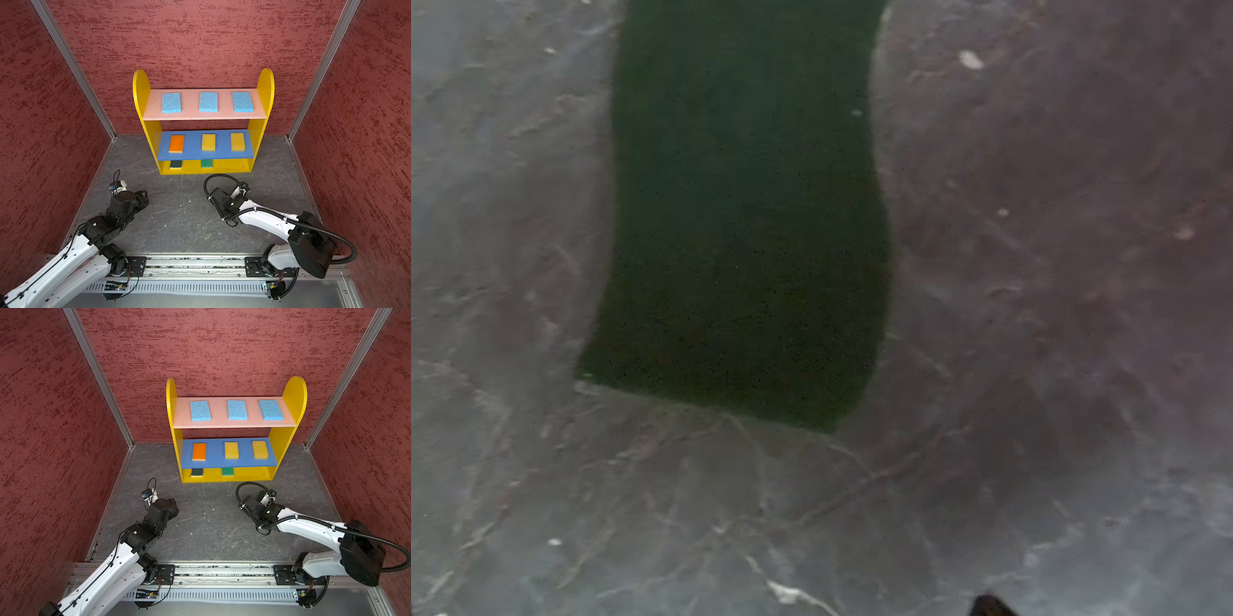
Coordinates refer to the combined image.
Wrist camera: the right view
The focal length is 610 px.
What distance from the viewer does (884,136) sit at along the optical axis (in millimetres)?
172

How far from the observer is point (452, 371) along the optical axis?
15.7cm

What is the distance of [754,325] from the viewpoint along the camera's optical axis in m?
0.162

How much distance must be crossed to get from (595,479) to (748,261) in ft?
0.226

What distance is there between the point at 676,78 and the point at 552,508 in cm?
11.9

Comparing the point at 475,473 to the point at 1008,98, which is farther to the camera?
the point at 1008,98

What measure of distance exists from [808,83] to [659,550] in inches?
4.95

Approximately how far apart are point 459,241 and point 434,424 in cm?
5.1

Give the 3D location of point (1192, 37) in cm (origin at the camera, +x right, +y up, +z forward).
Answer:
(9.0, 6.5, 17.8)

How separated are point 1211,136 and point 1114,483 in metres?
0.084

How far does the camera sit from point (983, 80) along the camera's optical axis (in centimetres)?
17.5

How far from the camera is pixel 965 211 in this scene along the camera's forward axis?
0.557 ft

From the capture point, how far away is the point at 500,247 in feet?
0.535

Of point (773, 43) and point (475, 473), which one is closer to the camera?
point (475, 473)

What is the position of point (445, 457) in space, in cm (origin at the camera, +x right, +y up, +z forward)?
(-10.7, -4.0, 15.4)

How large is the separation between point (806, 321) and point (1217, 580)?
4.13 inches

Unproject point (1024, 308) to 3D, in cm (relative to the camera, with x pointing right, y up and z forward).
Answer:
(4.8, 0.0, 16.7)

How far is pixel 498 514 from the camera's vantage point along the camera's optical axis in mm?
153

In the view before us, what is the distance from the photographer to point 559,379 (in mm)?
158

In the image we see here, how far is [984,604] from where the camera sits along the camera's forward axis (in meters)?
0.100
